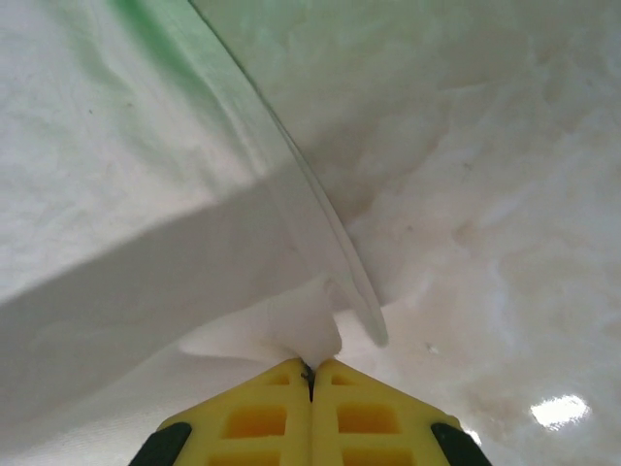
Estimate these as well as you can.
Pixel (476, 55) and pixel (159, 23): which one is nearer to the camera?
=> pixel (476, 55)
Pixel (44, 299) and pixel (305, 287): which one is nearer to the camera?
=> pixel (305, 287)
Please compute the straight-line distance between pixel (44, 299) and pixel (305, 287). Give it in inches.
=> 6.6
From pixel (131, 194), how far is pixel (476, 55), in inches?
=> 7.7
How far apart, point to point, are pixel (159, 23) and pixel (328, 290), in inches?
=> 7.0
